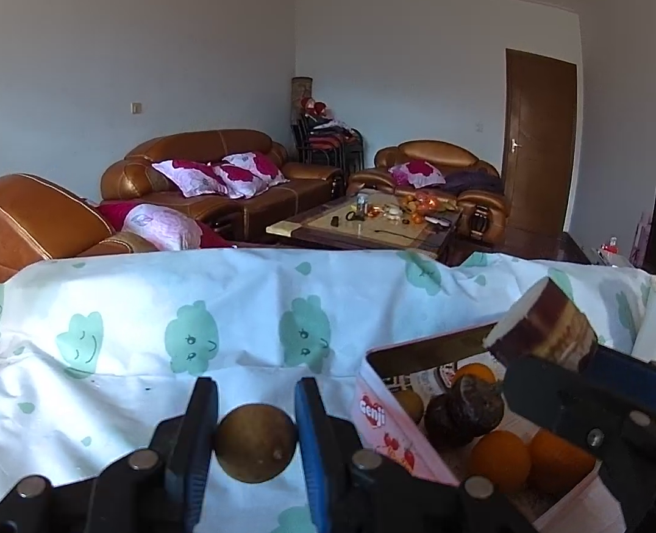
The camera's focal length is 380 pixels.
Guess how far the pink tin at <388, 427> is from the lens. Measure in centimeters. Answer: about 19.1 centimeters
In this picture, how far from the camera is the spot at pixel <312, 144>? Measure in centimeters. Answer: about 401.1 centimeters
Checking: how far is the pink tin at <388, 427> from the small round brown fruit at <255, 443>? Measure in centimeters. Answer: about 11.9 centimeters
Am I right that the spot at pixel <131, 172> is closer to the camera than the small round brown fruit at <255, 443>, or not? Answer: no
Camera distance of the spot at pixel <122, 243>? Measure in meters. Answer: about 0.977 meters
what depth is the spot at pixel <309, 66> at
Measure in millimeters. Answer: about 4279 millimeters
